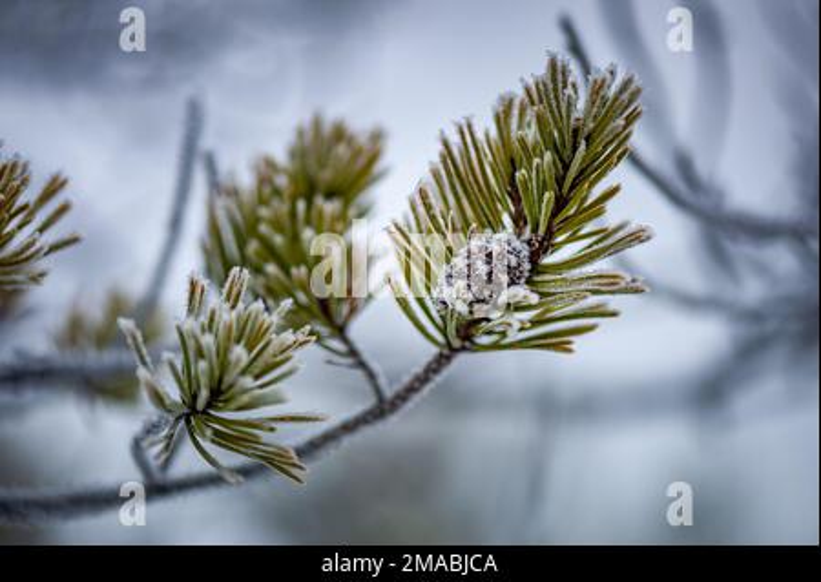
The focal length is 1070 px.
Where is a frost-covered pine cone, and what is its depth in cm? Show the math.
Location: (486, 276)
Edge pixels: (438, 305), (530, 252)
Size in pixels = √((530 − 438)² + (305 − 252)²) = 106 px
Real size ≈ 3.5 cm
Distance from the camera = focal length × real size / size in pixels = 1070 × 3.5 / 106 = 35.3 cm
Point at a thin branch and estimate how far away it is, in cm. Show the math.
Location: (176, 208)
Edge pixels: (148, 316), (197, 101)
Size in pixels = √((197 − 148)² + (316 − 101)²) = 221 px
Real size ≈ 10.0 cm
Distance from the camera = focal length × real size / size in pixels = 1070 × 10.0 / 221 = 48.4 cm
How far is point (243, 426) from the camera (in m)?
0.353
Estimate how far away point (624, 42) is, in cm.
64.4
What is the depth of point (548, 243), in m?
0.363
